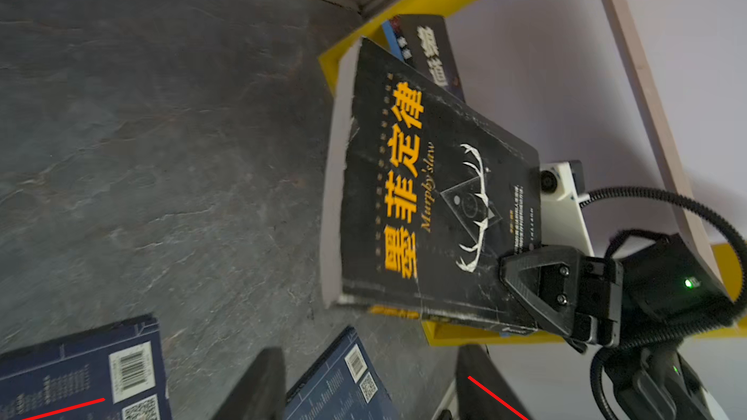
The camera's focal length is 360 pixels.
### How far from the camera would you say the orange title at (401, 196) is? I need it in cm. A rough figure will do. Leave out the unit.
21

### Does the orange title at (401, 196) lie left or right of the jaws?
right

